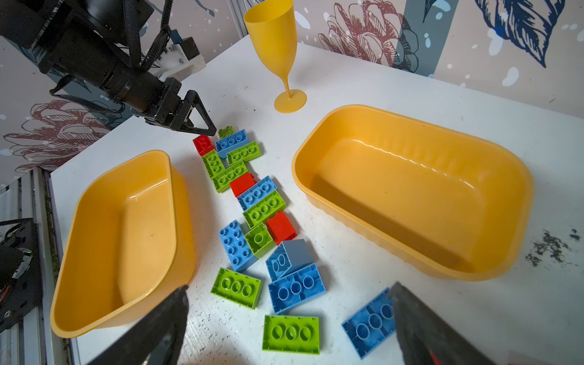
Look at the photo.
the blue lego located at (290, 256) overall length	61 mm
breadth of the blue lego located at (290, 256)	36 mm
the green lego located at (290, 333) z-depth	232 mm
